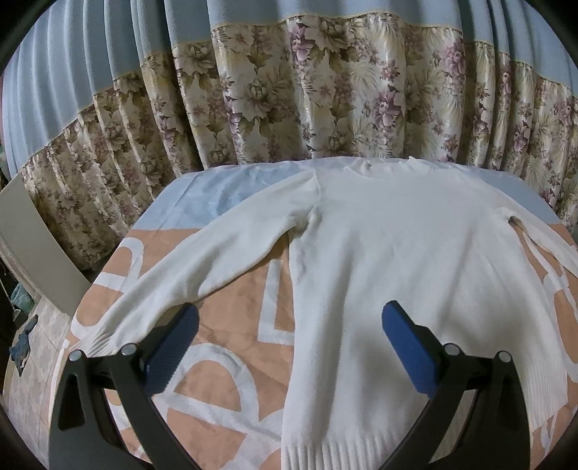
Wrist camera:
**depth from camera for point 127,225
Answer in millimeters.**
Depth: 1007 millimeters.

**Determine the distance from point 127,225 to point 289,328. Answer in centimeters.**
Straight line: 122.3 centimeters.

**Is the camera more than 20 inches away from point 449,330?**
no

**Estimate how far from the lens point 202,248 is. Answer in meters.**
Around 0.301 meters.

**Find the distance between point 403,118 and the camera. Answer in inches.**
That's 19.7 inches.

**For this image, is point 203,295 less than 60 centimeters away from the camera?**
yes

